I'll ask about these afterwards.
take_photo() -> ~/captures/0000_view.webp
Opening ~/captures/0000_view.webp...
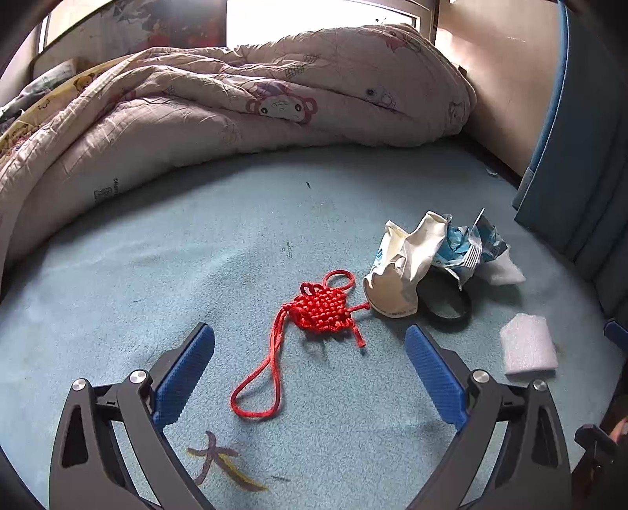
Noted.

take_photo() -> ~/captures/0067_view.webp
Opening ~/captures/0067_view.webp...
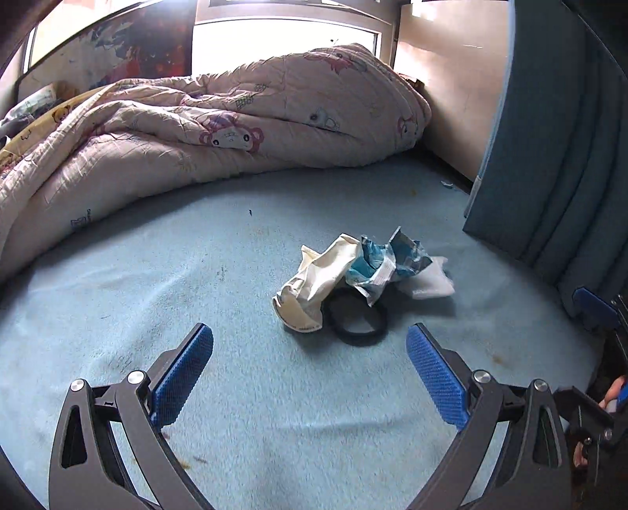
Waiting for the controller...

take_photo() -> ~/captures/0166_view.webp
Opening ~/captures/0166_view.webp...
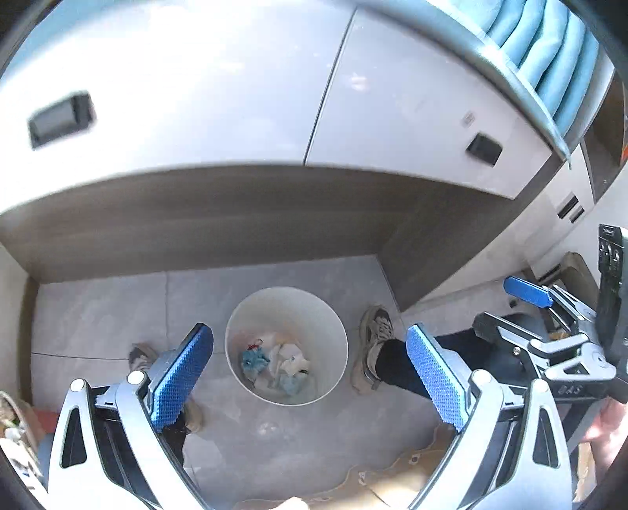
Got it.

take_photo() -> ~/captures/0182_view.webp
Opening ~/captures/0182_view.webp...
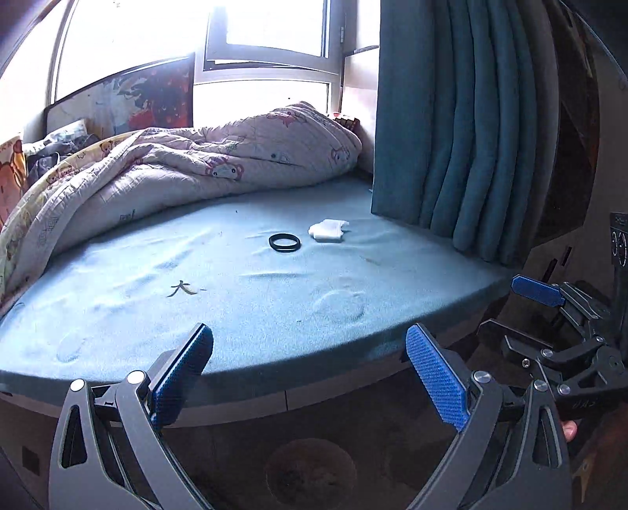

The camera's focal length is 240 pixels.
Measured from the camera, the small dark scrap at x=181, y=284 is 12.2 inches away.
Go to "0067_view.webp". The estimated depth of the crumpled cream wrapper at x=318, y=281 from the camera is 7.1 inches.
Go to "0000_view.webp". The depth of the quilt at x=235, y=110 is 11.7 inches.
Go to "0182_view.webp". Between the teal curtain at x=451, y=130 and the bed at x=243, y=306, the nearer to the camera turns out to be the bed.
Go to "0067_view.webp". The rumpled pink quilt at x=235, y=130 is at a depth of 13.2 inches.
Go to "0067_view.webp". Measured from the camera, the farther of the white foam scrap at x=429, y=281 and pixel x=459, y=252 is pixel x=459, y=252.
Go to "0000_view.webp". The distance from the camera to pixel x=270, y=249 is 8.1 inches.
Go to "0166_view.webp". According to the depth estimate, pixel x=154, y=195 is 17.3 inches from the camera.
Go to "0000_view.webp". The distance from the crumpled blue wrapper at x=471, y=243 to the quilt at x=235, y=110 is 13.7 inches.
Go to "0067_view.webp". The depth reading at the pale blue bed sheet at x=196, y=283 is 8.5 inches.
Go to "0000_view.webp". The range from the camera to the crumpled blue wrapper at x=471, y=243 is 6.4 inches.
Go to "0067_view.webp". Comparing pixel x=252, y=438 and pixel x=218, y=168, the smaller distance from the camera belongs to pixel x=252, y=438.
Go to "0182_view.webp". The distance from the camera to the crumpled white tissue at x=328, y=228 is 17.6 inches.
